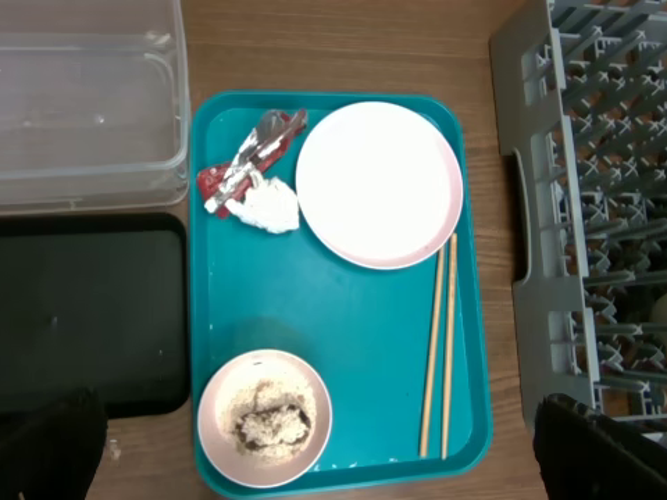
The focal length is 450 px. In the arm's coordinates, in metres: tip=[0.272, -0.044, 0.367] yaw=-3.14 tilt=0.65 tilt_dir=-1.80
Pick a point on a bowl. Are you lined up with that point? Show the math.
Bowl: pixel (267, 363)
Spot straight below the gripper: (257, 350)
Offset right in the image ~ 0.011 m
Offset up in the image ~ -0.013 m
Image right, in the arm's axes = (cos(yaw), sin(yaw)) = (cos(-3.14), sin(-3.14)) = (-1.000, -0.002)
Image up, in the arm's axes = (-sin(yaw), cos(yaw)) = (0.002, -1.000)
Move = offset right * image right + offset up * image up = 0.011 * (-1.000, -0.002) + (-0.013) * (0.002, -1.000) = (-0.011, 0.013) m
New position = tip + move = (0.272, -0.044) + (-0.011, 0.013) = (0.261, -0.031) m
Length of the move = sqrt((-0.011)**2 + 0.013**2) = 0.017 m
Lined up (within 0.02 m)? 0.017 < 0.02, so yes
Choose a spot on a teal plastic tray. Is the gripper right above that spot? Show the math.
Teal plastic tray: pixel (282, 297)
Spot straight below the gripper: (257, 350)
Offset right in the image ~ 0.026 m
Offset up in the image ~ 0.052 m
Image right, in the arm's axes = (cos(yaw), sin(yaw)) = (cos(-3.14), sin(-3.14)) = (-1.000, -0.002)
Image up, in the arm's axes = (-sin(yaw), cos(yaw)) = (0.002, -1.000)
Move = offset right * image right + offset up * image up = 0.026 * (-1.000, -0.002) + 0.052 * (0.002, -1.000) = (-0.026, -0.052) m
New position = tip + move = (0.272, -0.044) + (-0.026, -0.052) = (0.246, -0.096) m
Length of the move = sqrt((-0.026)**2 + (-0.052)**2) = 0.058 m
Lined up (within 0.02 m)? 0.058 >= 0.02, so no
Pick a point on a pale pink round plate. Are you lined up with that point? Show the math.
Pale pink round plate: pixel (378, 167)
Spot straight below the gripper: (257, 350)
Offset right in the image ~ 0.128 m
Offset up in the image ~ 0.199 m
Image right, in the arm's axes = (cos(yaw), sin(yaw)) = (cos(-3.14), sin(-3.14)) = (-1.000, -0.002)
Image up, in the arm's axes = (-sin(yaw), cos(yaw)) = (0.002, -1.000)
Move = offset right * image right + offset up * image up = 0.128 * (-1.000, -0.002) + 0.199 * (0.002, -1.000) = (-0.128, -0.199) m
New position = tip + move = (0.272, -0.044) + (-0.128, -0.199) = (0.144, -0.243) m
Length of the move = sqrt((-0.128)**2 + (-0.199)**2) = 0.237 m
Lined up (within 0.02 m)? 0.237 >= 0.02, so no
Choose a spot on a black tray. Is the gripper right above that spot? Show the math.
Black tray: pixel (32, 306)
Spot straight below the gripper: (257, 350)
Offset right in the image ~ -0.215 m
Offset up in the image ~ 0.037 m
Image right, in the arm's axes = (cos(yaw), sin(yaw)) = (cos(-3.14), sin(-3.14)) = (-1.000, -0.002)
Image up, in the arm's axes = (-sin(yaw), cos(yaw)) = (0.002, -1.000)
Move = offset right * image right + offset up * image up = -0.215 * (-1.000, -0.002) + 0.037 * (0.002, -1.000) = (0.215, -0.037) m
New position = tip + move = (0.272, -0.044) + (0.215, -0.037) = (0.487, -0.081) m
Length of the move = sqrt(0.215**2 + (-0.037)**2) = 0.218 m
Lined up (within 0.02 m)? 0.218 >= 0.02, so no
